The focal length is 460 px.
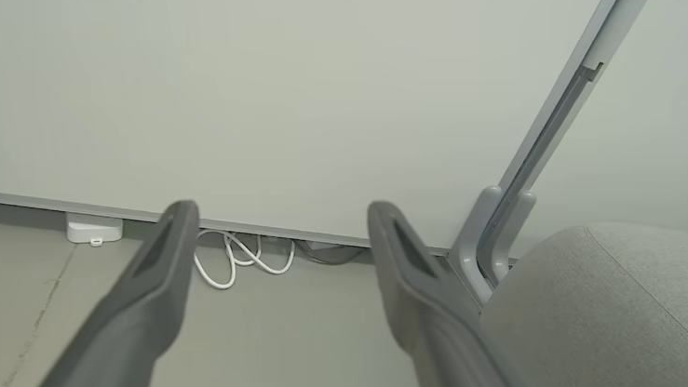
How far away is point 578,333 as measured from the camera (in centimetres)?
55.6

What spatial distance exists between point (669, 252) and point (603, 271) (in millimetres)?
91

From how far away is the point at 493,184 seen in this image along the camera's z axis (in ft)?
2.94

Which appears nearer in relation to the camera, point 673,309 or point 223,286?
point 673,309

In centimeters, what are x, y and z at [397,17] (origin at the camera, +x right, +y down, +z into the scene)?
(7.9, -26.1, 67.4)

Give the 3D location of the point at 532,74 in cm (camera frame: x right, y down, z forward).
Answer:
(30.9, -19.7, 77.7)

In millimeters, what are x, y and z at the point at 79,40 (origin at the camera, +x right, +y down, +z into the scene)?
(-366, -213, 589)

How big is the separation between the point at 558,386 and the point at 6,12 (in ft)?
2.77

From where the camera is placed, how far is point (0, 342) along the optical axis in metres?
0.56

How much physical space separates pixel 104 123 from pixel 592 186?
909 mm

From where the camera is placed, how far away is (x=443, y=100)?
0.77m

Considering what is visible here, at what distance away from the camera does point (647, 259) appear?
1.849 ft

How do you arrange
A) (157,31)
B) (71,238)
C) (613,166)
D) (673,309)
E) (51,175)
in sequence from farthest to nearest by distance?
(613,166) → (71,238) → (51,175) → (157,31) → (673,309)

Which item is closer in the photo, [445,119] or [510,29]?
[510,29]

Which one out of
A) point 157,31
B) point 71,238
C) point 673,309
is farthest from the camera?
point 71,238

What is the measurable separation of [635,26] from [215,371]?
849 mm

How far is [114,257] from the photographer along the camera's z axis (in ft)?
2.50

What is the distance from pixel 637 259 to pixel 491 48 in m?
0.37

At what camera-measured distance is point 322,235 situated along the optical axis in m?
0.88

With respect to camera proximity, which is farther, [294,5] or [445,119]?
[445,119]

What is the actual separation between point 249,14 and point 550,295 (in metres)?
0.55

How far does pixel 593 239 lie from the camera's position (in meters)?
0.61

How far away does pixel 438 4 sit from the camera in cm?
67.6
